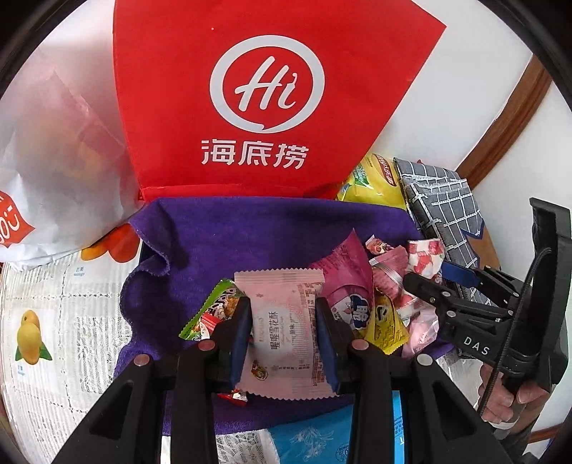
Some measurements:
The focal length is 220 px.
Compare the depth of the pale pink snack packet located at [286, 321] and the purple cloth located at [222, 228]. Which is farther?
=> the purple cloth
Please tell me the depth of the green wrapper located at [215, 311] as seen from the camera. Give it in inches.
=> approximately 5.8 in
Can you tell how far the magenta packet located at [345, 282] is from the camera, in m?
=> approximately 0.158 m
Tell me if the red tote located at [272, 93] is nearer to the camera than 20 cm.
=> yep
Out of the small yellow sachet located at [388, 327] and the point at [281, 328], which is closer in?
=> the point at [281, 328]
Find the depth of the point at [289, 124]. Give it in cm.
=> approximately 16.1 cm
